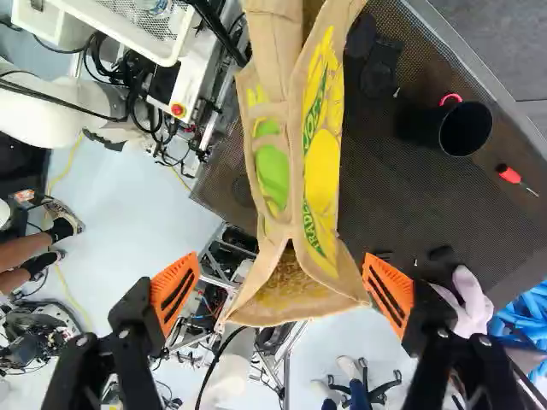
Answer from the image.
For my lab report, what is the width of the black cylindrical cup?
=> Approximately 80 mm.
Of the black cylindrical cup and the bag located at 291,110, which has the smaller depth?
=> The bag.
